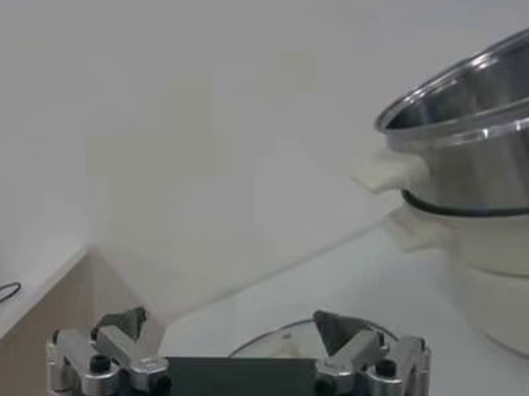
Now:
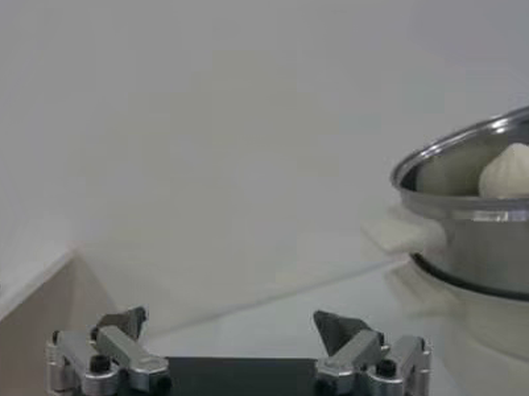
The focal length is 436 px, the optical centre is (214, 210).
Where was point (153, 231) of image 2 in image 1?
[162, 217]
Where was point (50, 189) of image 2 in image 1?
[59, 189]
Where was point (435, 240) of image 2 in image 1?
[419, 173]
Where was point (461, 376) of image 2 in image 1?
[467, 308]
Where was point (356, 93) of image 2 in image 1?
[342, 54]
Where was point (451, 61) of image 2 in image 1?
[433, 9]
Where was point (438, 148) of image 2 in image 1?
[422, 92]
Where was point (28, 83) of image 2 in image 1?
[25, 90]
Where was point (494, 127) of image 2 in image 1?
[475, 64]
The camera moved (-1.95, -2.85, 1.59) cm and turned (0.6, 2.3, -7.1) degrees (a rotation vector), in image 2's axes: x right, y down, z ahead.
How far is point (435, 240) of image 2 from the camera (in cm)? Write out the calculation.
Match in image 1: (419, 173)
Lens distortion: small
Corrected for the turn = (419, 173) rotated by (-0.6, -2.3, 7.1) degrees = (401, 202)
Disparity in y = 202 - 240 = -38 px
Pixels from centre = 202 - 210 = -8 px
Depth = (focal length × move down - pixels from centre × move ahead) / disparity = (436 × (-2.85) - (-8) × 1.59) / (-38) = (-1242.6 - (-12.72)) / (-38) = -1229.88 / (-38) = 32.4 cm
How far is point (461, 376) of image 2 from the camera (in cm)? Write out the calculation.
Match in image 1: (467, 308)
Lens distortion: small
Corrected for the turn = (467, 308) rotated by (-0.6, -2.3, 7.1) degrees = (431, 340)
Disparity in y = 340 - 376 = -36 px
Pixels from centre = 340 - 210 = 130 px
Depth = (focal length × move down - pixels from centre × move ahead) / disparity = (436 × (-2.85) - 130 × 1.59) / (-36) = (-1242.6 - 206.7) / (-36) = -1449.3 / (-36) = 40.3 cm
